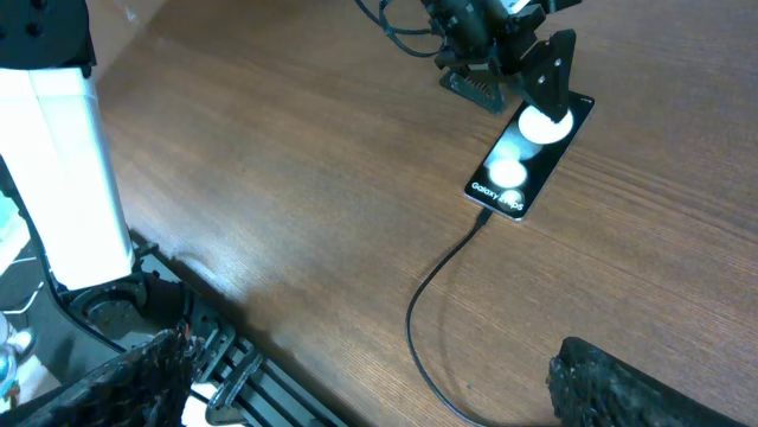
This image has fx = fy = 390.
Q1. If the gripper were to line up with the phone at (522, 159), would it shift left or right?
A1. In this image, the phone at (522, 159) sits on the gripper's right.

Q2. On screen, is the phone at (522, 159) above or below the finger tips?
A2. In the image, the phone at (522, 159) is above the finger tips.

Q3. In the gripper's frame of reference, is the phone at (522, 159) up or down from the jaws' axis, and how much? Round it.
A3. The TCP, moving up or down in the tool frame to center on the phone at (522, 159), needs to go 2 inches down.

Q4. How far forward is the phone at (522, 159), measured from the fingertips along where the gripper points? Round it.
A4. Along where the gripper points, the separation between its tips and the phone at (522, 159) is 13 inches.

